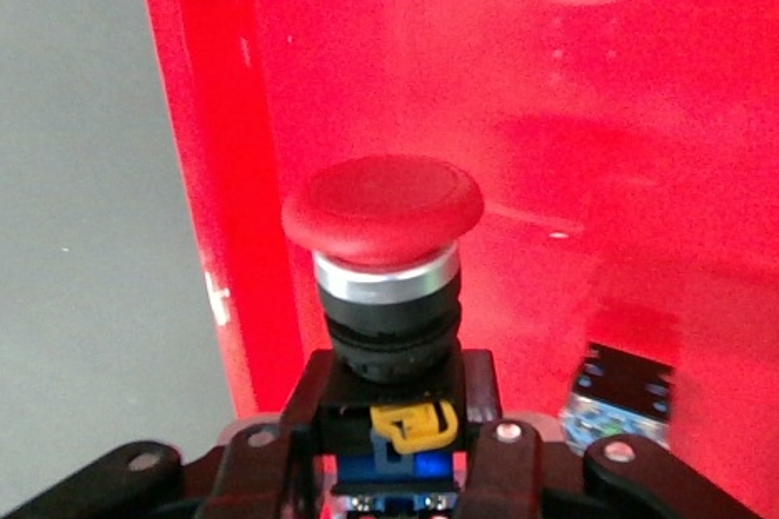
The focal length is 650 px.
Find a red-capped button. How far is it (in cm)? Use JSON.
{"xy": [381, 212], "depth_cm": 12.1}
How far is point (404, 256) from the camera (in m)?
0.119
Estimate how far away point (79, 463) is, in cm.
46.5
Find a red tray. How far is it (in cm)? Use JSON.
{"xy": [696, 70], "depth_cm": 19.3}
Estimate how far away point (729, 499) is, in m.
0.098
